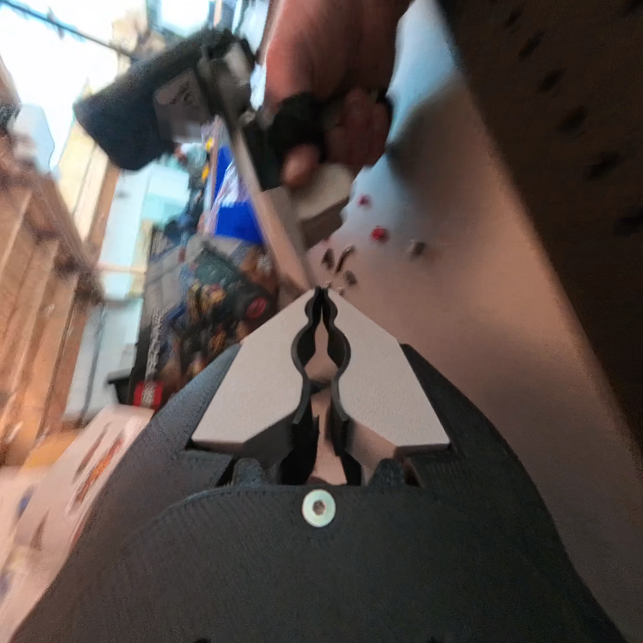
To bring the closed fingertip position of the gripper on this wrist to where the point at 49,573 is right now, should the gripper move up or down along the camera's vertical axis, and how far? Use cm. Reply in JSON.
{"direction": "down", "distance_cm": 23.4}

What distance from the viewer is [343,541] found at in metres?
0.045

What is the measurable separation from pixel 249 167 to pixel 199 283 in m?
0.290

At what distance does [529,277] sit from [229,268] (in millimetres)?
391

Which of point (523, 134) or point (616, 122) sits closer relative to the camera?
point (616, 122)

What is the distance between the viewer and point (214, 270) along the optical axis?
1.356ft

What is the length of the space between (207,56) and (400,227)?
0.156 m

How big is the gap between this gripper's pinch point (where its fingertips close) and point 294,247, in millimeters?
31

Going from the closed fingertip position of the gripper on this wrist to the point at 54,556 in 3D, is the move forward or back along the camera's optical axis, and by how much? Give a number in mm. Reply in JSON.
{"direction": "forward", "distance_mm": 86}

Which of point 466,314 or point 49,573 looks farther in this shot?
point 49,573

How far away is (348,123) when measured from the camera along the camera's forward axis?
0.583 ft

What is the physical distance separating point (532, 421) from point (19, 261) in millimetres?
6273

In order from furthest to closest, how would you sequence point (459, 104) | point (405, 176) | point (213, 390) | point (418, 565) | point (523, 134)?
point (405, 176)
point (459, 104)
point (523, 134)
point (213, 390)
point (418, 565)

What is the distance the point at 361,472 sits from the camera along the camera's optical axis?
21.0 centimetres

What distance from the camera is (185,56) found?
0.169 metres

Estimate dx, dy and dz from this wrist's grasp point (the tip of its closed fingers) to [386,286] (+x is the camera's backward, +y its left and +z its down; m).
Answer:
(-0.057, -0.050, -0.012)

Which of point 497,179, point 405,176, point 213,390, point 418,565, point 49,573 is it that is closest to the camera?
point 418,565

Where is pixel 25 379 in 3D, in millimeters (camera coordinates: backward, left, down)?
(-4393, 4818, 946)

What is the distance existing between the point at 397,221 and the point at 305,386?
168 mm

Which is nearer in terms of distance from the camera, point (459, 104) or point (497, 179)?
point (497, 179)

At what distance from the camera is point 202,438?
65 millimetres

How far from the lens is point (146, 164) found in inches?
7.61

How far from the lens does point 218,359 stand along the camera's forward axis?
3.50 inches

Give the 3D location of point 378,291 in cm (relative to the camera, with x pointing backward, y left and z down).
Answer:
(-21.6, -4.6, -2.4)

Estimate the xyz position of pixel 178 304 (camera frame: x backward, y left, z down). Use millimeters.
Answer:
(-380, 202, -24)

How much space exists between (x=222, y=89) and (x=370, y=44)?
0.102 meters

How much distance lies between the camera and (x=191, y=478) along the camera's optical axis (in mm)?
57
